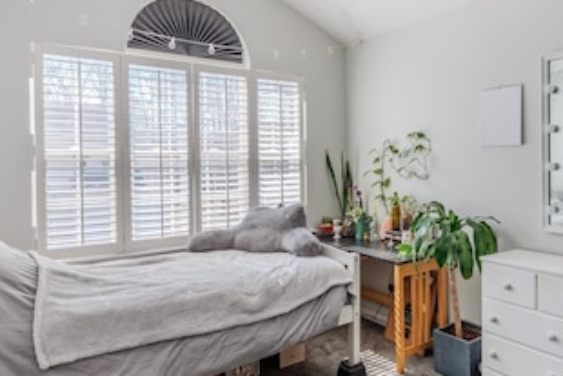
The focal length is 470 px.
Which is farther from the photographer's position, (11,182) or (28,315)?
(11,182)

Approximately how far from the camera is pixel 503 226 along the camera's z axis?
2.76m

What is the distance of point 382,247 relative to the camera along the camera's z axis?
10.7 ft

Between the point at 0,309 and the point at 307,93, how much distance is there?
107 inches

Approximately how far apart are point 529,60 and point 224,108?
7.36 ft

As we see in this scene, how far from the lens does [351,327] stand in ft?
9.10

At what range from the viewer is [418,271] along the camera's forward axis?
293 centimetres

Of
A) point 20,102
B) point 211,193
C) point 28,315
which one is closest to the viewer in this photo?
point 28,315

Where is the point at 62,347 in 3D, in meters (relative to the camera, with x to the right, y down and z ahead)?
(-0.83, 0.62, 2.05)

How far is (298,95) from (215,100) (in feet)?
2.39

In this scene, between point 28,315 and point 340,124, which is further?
point 340,124

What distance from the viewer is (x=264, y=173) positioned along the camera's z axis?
3.91 metres

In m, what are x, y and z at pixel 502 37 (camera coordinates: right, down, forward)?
(1.37, -0.94, 2.66)

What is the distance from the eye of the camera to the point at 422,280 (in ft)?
9.71

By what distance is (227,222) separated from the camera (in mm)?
3777

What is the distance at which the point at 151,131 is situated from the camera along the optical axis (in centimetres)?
351

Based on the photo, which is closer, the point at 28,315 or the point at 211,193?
the point at 28,315

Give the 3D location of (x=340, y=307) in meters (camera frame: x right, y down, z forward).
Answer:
(0.37, 0.69, 2.74)

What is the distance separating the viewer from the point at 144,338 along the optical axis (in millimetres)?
2194

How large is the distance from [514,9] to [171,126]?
2466 mm

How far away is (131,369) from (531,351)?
1.83m

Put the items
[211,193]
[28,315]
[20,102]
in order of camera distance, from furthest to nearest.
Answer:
[211,193], [20,102], [28,315]

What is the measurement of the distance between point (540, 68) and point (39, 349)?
274 centimetres
